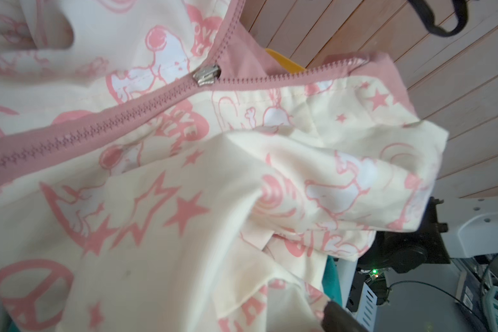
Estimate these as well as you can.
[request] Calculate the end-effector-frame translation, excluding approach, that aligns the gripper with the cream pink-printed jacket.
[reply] 7.1 cm left, 6.6 cm up
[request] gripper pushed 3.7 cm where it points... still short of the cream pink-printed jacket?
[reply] Yes
